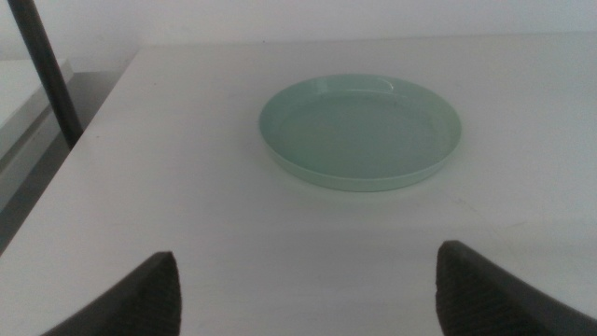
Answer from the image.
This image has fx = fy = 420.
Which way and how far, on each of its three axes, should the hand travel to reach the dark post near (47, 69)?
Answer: left: 22.8 cm; up: 1.9 cm; forward: 28.6 cm
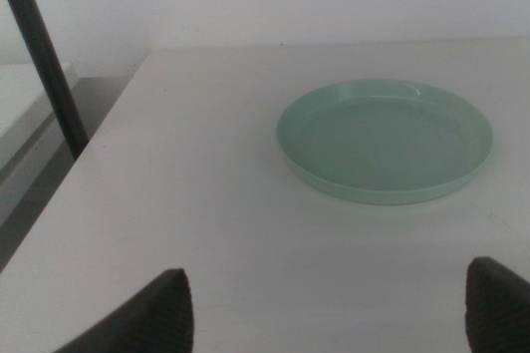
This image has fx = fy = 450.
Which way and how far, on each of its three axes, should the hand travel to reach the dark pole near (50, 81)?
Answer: left: 23.0 cm; up: 1.3 cm; forward: 28.6 cm
